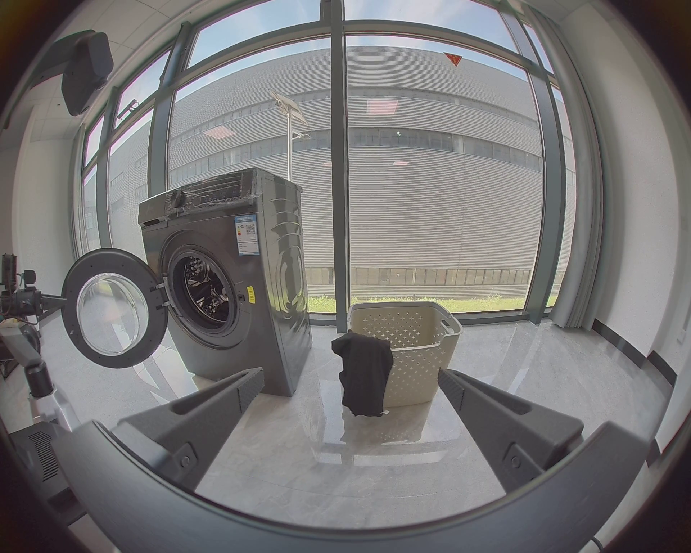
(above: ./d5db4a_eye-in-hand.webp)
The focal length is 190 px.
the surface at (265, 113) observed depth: 0.88 metres
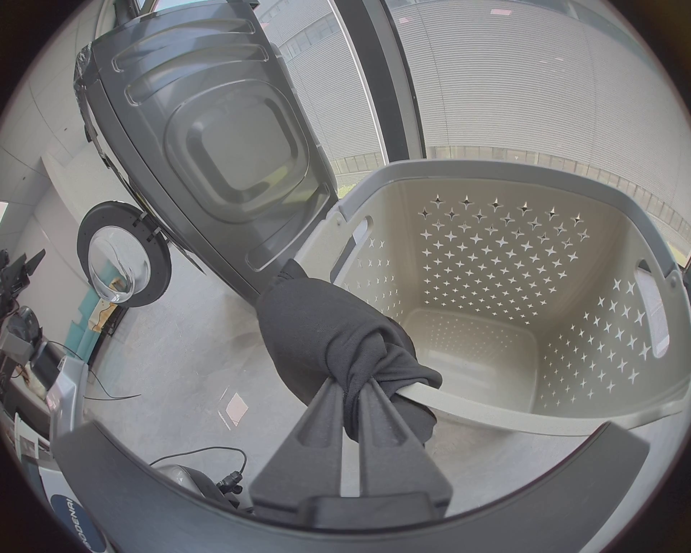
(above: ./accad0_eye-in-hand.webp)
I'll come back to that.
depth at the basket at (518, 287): 0.26 metres
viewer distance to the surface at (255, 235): 0.35 metres
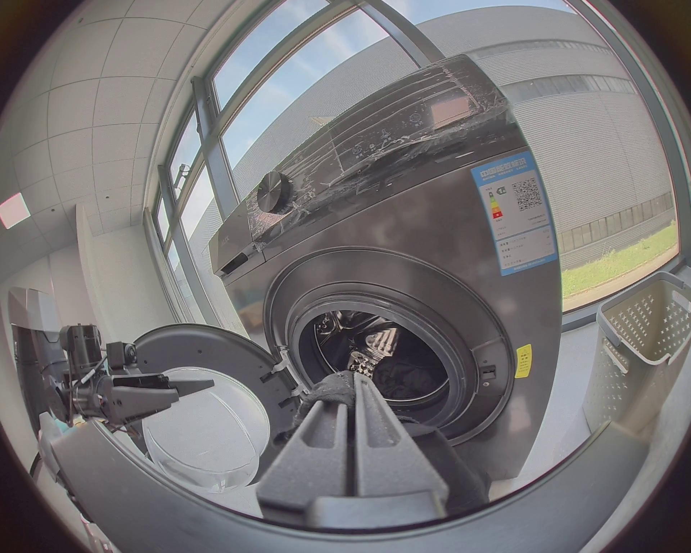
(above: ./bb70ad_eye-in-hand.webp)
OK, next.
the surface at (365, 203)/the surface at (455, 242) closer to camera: the surface at (455, 242)
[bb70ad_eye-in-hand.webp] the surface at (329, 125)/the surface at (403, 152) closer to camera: the surface at (403, 152)
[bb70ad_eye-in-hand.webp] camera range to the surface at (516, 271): 0.15 metres
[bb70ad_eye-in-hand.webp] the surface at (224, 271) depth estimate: 0.38 metres
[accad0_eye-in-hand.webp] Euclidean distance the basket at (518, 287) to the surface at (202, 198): 0.56 metres
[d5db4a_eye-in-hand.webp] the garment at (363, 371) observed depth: 0.50 metres
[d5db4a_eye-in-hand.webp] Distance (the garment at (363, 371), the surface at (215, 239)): 0.58 metres
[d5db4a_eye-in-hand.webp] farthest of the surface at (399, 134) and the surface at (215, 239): the surface at (399, 134)
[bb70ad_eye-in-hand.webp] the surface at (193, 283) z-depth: 2.07 metres
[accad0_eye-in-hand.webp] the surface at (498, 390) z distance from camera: 0.27 metres
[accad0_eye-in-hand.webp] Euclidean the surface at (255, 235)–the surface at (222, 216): 0.08 metres
